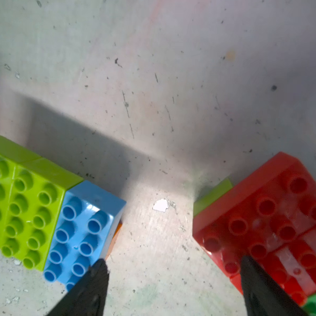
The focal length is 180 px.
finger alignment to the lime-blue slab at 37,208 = 8 cm to the left; 2 cm up
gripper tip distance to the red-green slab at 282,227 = 6 cm
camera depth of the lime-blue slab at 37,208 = 11 cm
